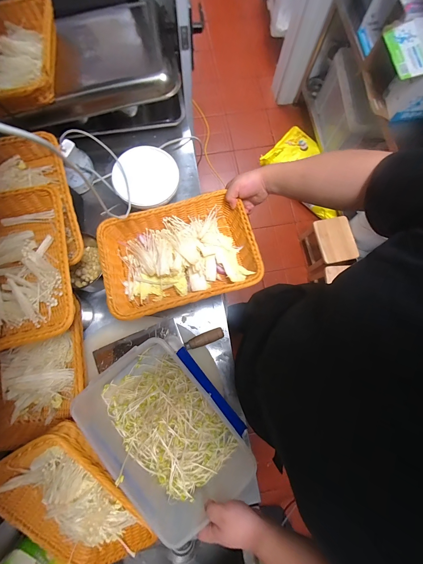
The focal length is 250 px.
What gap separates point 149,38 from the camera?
73.5cm

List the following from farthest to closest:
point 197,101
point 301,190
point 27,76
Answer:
point 197,101 > point 27,76 > point 301,190

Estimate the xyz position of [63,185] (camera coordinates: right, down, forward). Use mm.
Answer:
(-367, -241, 611)

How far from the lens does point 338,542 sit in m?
0.244

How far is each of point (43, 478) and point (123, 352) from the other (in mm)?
298

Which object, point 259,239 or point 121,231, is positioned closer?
point 121,231

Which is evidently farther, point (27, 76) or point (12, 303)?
point (27, 76)

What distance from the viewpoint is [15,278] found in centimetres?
54.0

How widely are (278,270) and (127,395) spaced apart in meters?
1.278

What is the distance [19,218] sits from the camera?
586mm

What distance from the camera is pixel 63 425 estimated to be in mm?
512

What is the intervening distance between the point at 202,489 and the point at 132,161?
0.831m

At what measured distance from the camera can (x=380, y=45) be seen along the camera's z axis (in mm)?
1004

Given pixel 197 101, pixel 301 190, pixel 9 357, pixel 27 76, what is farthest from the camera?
pixel 197 101

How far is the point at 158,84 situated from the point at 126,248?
487mm

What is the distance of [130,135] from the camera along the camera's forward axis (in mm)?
843

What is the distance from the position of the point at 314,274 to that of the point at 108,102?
1.321m

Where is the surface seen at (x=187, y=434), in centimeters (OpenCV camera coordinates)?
(-5.9, 36.9, 59.4)

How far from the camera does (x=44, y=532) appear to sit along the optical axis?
1.809ft

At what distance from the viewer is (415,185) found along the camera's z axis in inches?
13.20

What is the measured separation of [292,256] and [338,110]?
1063 mm

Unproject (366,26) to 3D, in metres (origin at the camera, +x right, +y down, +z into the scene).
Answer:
(0.759, -1.250, 1.205)

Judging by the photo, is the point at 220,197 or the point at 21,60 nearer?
the point at 220,197
